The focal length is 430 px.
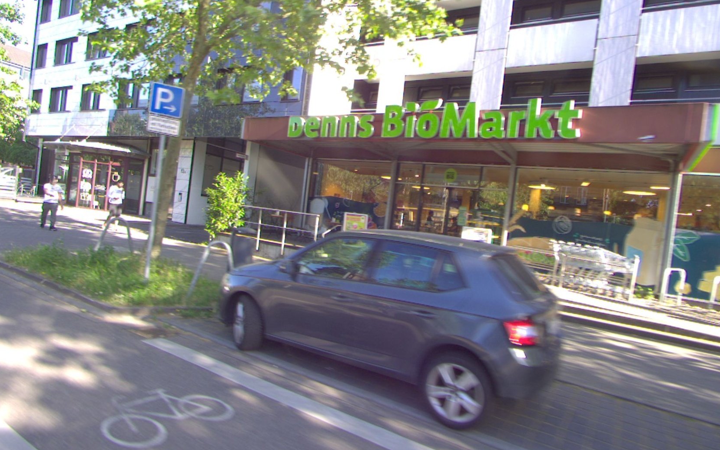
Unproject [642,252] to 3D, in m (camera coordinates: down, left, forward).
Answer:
(0.68, -7.33, 11.01)

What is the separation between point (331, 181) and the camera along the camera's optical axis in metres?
18.3

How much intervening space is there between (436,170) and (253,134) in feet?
21.1

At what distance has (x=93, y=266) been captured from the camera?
22.5 ft

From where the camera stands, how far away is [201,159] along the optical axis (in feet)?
74.3

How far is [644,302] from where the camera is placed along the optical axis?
998cm

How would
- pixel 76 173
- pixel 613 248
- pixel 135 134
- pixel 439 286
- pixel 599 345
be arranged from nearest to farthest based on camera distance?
pixel 439 286
pixel 599 345
pixel 613 248
pixel 135 134
pixel 76 173

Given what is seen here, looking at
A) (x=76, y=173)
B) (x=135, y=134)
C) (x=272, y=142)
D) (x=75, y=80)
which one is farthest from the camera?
(x=76, y=173)

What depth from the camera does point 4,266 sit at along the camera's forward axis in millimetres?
7384

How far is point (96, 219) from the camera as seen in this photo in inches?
794

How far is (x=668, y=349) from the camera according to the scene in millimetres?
6899

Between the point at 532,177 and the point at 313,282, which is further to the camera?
the point at 532,177

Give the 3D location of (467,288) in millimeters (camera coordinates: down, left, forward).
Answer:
(492, -870, 3452)

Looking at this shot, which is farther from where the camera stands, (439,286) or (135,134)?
(135,134)

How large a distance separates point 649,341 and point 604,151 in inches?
159

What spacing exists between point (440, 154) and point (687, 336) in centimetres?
836

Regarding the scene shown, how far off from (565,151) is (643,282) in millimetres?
3826

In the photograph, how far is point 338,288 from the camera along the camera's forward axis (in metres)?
4.06

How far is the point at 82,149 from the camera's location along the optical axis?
2409 centimetres

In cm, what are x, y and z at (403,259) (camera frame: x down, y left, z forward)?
(31, -40, 395)

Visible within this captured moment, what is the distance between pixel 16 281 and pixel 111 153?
1962 cm

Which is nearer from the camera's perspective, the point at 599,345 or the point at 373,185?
the point at 599,345

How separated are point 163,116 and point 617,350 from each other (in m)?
7.57
